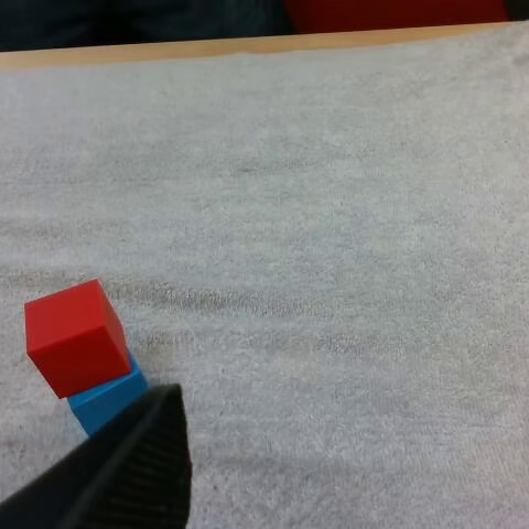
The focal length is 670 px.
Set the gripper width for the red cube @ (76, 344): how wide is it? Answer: 51 millimetres.
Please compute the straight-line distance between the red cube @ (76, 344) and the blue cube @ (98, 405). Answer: 42 millimetres.
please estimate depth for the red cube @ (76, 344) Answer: 345 millimetres.
